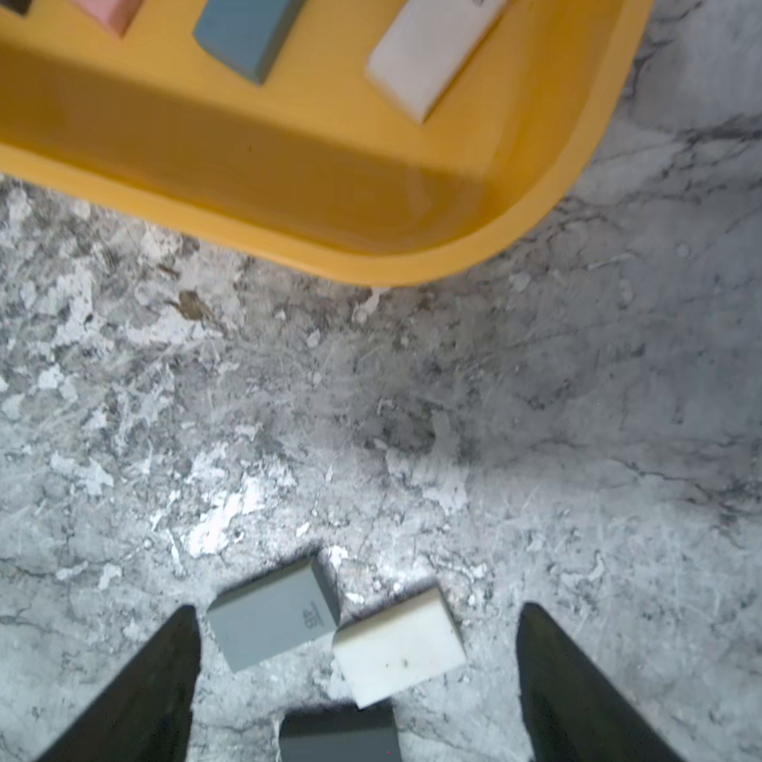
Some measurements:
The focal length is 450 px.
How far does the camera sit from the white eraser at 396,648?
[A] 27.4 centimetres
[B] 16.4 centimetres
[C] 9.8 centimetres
B
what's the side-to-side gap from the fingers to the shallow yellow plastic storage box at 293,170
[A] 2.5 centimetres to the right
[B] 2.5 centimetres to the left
B
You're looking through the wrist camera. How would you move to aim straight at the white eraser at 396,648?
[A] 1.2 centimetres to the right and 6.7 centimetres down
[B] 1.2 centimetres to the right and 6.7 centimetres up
A
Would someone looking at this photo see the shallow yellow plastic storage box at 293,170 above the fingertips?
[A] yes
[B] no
A
